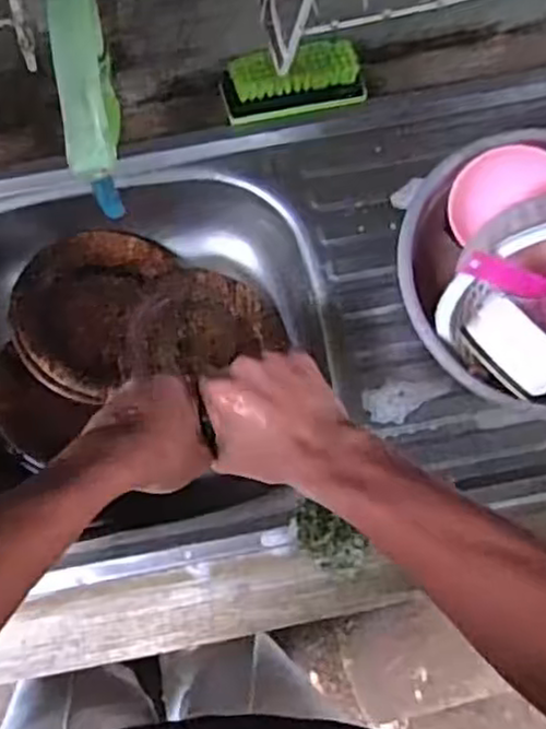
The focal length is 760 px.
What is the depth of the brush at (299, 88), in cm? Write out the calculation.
Edges: (222, 95), (362, 68)
True size parallel to the image plane: about 14.0 cm
Size in the image = sqrt((362 - 222)^2 + (95 - 68)^2) = 143 px
Depth = focal length * true size / size in the image = 760 * 14.0 / 143 = 74.4 cm
